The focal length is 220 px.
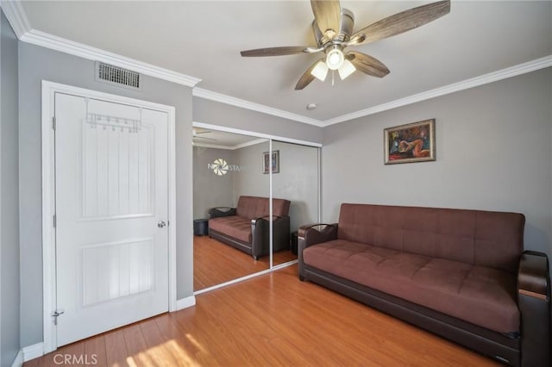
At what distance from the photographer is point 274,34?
172cm

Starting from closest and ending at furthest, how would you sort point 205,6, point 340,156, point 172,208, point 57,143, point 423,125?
point 205,6, point 57,143, point 172,208, point 423,125, point 340,156

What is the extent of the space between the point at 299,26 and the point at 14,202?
93.9 inches

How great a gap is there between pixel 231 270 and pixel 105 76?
2711mm

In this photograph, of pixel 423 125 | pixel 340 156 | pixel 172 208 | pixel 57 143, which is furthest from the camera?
pixel 340 156

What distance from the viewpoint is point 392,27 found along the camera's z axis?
1327 millimetres

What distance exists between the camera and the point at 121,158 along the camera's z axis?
82.0 inches

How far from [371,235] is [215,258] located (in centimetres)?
234

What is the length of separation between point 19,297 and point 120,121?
1.54m

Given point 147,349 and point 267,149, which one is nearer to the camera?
point 147,349

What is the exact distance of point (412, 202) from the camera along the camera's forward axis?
9.96ft

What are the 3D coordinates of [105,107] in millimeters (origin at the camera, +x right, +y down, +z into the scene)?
(-1522, -682, 2004)

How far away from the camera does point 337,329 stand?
2.06 meters

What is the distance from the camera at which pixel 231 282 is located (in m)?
3.03

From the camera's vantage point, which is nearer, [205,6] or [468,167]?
[205,6]

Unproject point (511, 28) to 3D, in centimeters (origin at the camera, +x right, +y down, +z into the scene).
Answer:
(176, -116, 168)

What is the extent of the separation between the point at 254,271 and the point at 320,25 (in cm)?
308

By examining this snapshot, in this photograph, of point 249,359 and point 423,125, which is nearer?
point 249,359

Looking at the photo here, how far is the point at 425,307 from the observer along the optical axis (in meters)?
1.97

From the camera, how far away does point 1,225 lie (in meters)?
1.38

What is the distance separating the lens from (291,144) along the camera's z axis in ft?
12.5

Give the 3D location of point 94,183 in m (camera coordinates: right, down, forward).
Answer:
(-1.58, 0.00, 1.96)

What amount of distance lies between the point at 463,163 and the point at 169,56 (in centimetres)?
333
